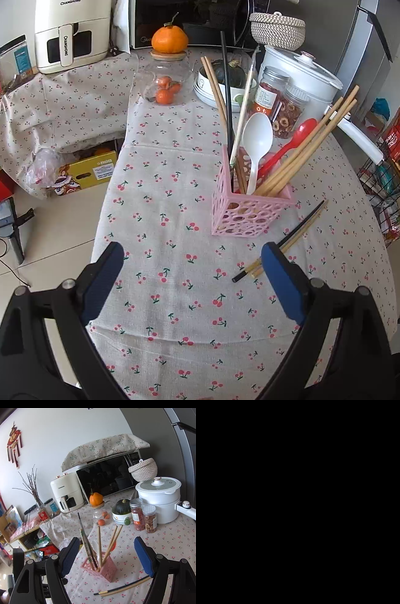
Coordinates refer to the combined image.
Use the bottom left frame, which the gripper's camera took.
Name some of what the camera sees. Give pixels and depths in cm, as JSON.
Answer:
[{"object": "loose chopsticks", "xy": [122, 587], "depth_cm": 19.9}, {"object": "holder", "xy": [102, 571], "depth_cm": 20.2}]

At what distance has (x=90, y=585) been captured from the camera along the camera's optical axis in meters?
0.245

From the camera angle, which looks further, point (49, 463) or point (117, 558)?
point (49, 463)

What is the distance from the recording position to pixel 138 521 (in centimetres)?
37.4

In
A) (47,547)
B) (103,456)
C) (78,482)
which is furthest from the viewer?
(47,547)

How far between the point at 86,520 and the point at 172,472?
744 millimetres

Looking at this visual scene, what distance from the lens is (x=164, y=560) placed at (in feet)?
0.181

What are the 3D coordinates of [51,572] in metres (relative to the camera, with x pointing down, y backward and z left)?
(0.050, -0.051, 0.038)

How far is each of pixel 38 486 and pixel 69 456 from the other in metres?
0.628

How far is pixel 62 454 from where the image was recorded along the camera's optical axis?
78.2 centimetres

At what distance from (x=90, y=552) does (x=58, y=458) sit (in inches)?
35.54

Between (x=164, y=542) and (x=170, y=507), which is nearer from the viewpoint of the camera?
(x=164, y=542)

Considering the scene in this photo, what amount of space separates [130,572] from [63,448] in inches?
41.89

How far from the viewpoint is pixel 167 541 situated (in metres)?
0.270

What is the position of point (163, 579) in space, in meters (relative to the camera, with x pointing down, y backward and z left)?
(0.052, -0.037, -0.045)

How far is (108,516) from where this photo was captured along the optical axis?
23.12 inches

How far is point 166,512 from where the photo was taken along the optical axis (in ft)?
1.032

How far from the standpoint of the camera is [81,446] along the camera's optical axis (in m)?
0.492
